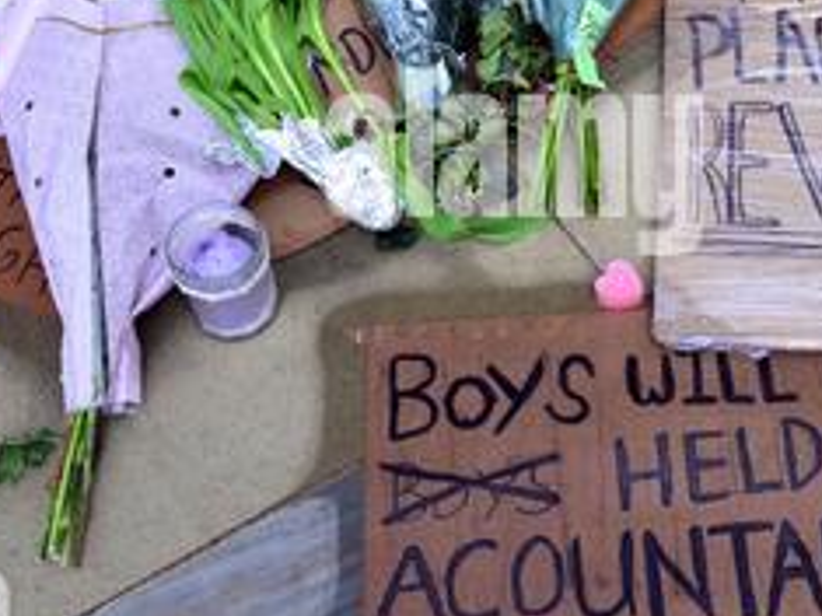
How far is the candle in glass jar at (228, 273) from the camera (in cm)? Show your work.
Edge pixels: (225, 206), (225, 340)
Real size ≈ 19.4 cm
Size in pixels = 340 - 206 = 134 px
Focal length ≈ 1380 px
Depth = focal length · real size / size in pixels = 1380 · 19.4 / 134 = 199.8 cm
